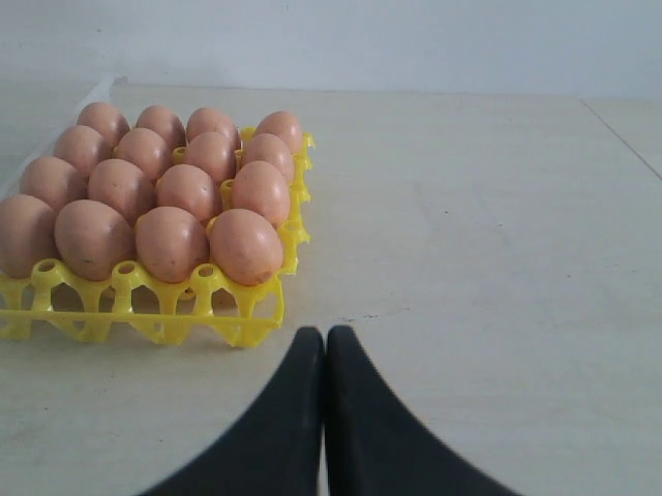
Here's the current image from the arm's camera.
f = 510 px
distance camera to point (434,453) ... 2.7 in.
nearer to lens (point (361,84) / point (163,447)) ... Point (163,447).
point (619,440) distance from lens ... 10.9 in.
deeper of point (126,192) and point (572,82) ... Point (572,82).
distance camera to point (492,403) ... 11.5 in.
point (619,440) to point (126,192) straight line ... 13.2 in.
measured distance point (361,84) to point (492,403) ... 18.3 in.
